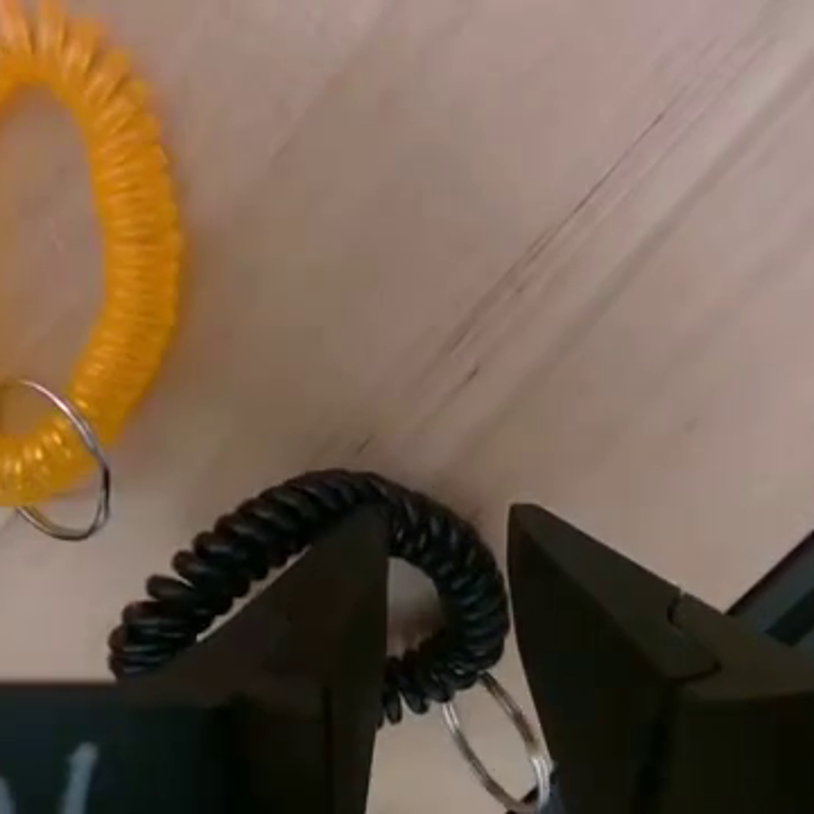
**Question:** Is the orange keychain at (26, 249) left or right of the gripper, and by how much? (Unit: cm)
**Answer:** 5.5 centimeters to the left

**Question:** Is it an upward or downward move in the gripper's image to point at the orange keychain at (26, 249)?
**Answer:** Up

